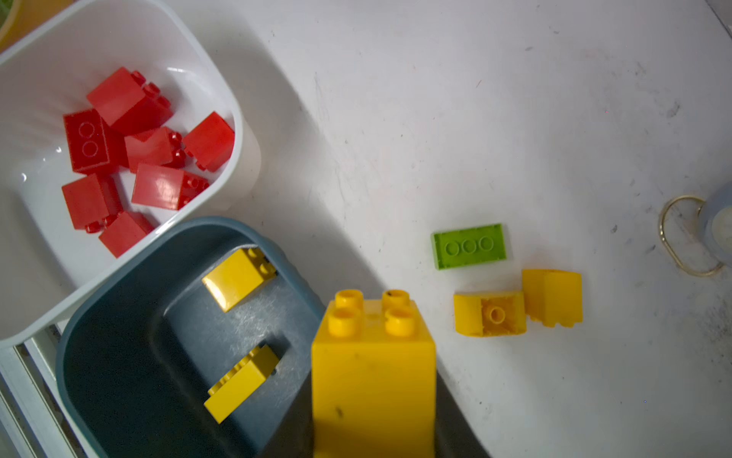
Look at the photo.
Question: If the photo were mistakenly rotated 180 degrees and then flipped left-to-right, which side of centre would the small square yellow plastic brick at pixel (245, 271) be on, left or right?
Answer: left

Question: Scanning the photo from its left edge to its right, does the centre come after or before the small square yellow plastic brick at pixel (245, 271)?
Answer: after

